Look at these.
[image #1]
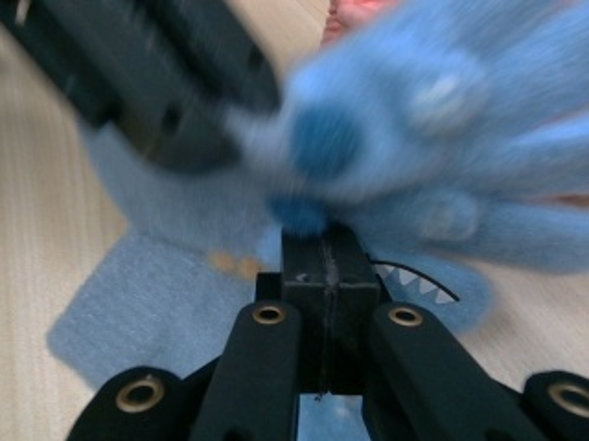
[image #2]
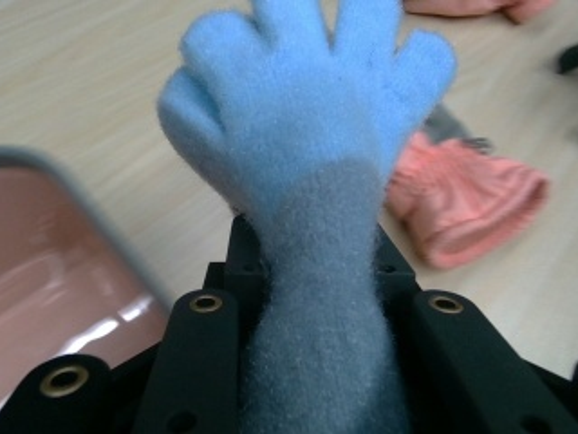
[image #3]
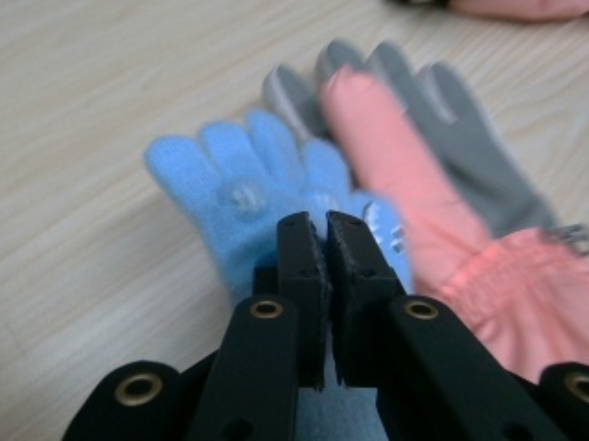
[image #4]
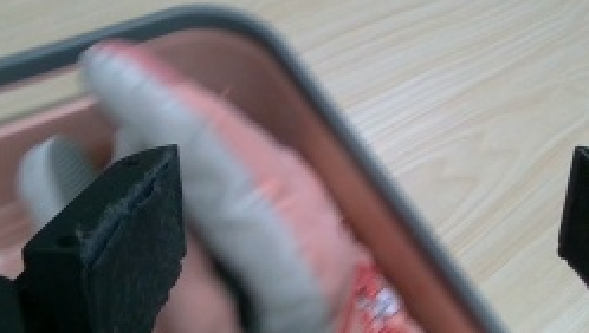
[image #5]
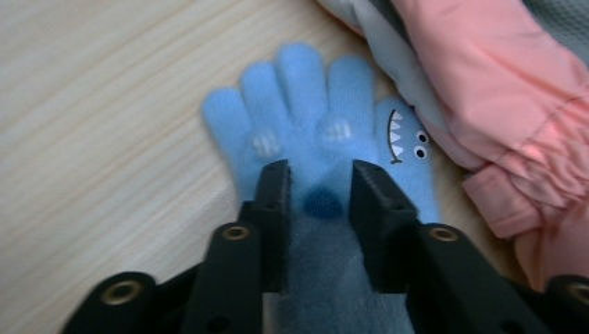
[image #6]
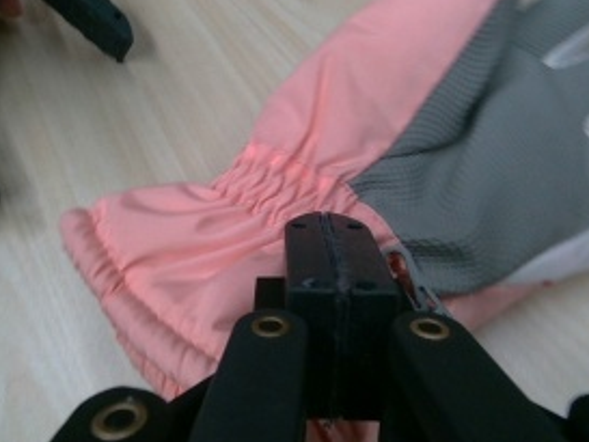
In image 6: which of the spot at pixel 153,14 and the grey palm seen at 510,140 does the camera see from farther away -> spot at pixel 153,14
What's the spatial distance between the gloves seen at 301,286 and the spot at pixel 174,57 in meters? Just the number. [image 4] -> 0.131
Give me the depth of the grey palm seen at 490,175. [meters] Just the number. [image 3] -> 0.184
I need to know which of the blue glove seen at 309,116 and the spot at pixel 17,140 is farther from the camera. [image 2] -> spot at pixel 17,140
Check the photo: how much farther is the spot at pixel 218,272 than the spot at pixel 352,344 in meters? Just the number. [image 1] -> 0.063
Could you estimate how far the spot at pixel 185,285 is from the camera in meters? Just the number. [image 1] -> 0.136
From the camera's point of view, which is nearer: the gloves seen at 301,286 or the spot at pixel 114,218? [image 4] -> spot at pixel 114,218
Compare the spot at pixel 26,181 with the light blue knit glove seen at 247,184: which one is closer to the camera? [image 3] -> light blue knit glove seen at 247,184
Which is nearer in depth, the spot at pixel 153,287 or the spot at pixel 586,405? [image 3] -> spot at pixel 586,405
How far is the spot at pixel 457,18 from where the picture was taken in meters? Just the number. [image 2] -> 0.418
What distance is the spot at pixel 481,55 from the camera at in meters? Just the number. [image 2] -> 0.392
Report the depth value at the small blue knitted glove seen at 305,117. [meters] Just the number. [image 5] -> 0.114
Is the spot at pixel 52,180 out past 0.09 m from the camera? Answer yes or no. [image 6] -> yes
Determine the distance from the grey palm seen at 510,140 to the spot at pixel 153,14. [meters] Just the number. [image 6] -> 0.168
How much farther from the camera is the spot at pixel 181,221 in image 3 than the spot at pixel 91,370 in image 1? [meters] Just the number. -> 0.075
